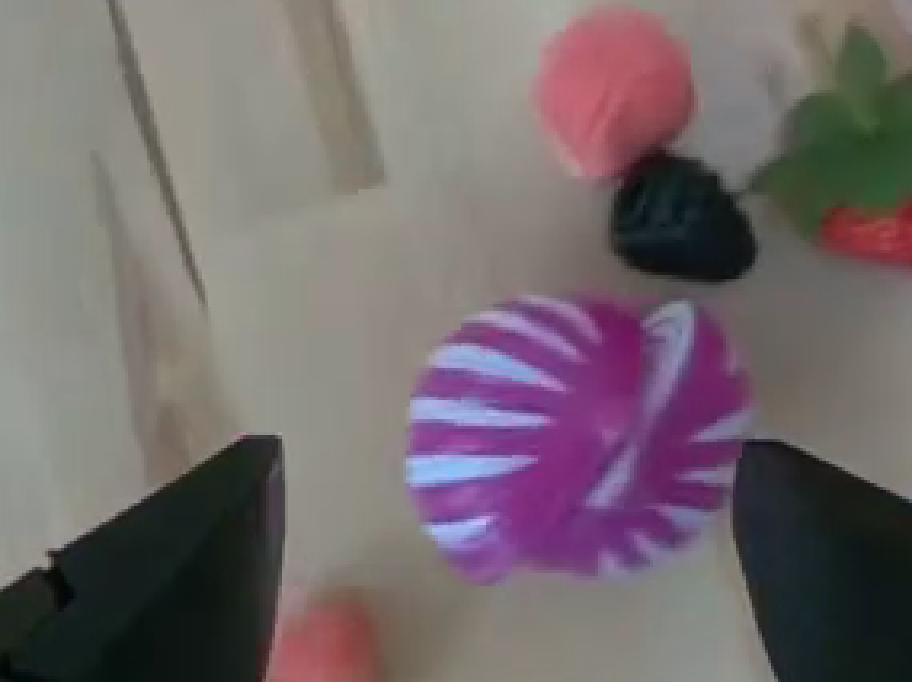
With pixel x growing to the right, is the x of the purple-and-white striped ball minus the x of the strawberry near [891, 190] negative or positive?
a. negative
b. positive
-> a
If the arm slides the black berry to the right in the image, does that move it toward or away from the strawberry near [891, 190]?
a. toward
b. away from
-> a
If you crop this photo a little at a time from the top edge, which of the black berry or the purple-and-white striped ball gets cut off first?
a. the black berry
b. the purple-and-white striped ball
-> a
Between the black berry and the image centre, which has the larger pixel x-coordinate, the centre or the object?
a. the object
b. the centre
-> a
